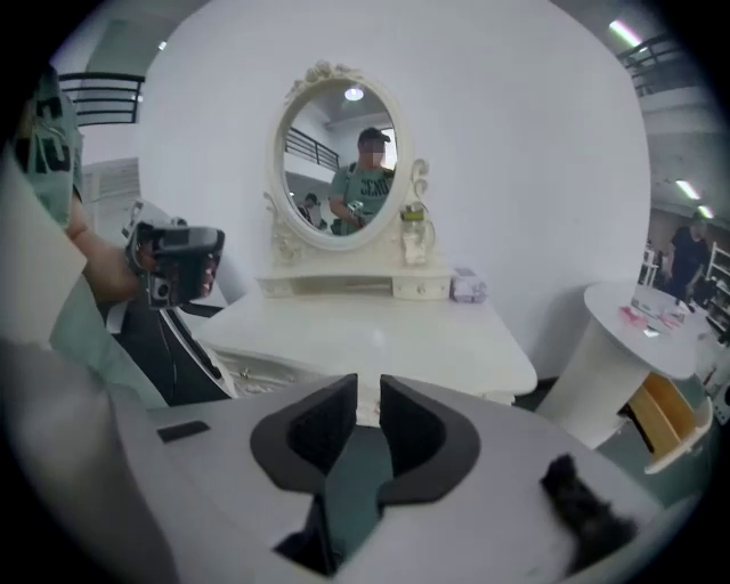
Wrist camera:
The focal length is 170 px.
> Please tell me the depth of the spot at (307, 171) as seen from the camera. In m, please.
about 0.568 meters
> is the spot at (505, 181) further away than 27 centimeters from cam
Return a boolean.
true
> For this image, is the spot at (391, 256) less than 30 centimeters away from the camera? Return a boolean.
false
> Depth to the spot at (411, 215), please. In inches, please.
about 17.8 inches
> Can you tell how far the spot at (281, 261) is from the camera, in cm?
about 70.6 centimeters
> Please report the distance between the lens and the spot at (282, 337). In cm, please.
about 42.2 centimeters
